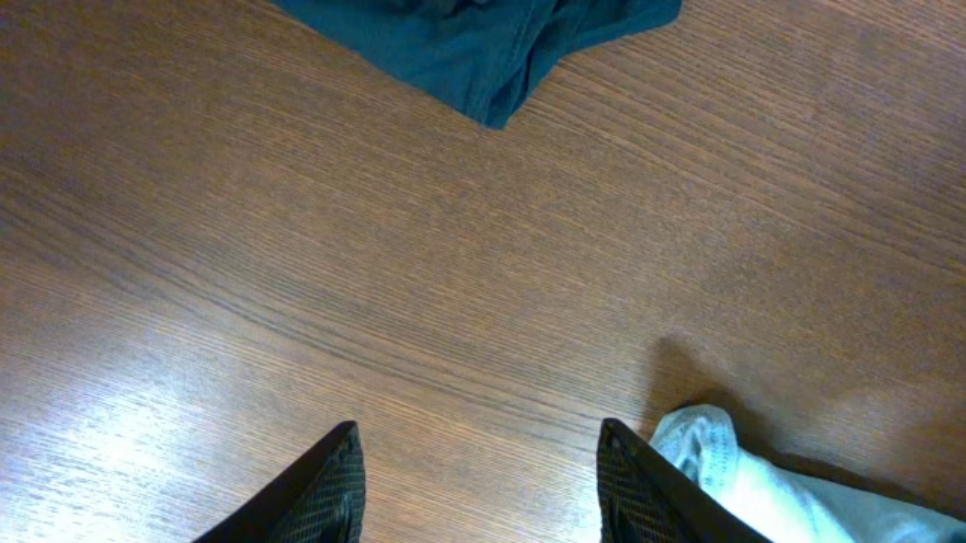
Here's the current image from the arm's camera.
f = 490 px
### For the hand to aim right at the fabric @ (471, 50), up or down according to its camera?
up

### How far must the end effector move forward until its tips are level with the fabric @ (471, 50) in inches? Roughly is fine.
7

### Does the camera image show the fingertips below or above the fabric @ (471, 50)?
below

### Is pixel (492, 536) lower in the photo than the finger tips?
yes

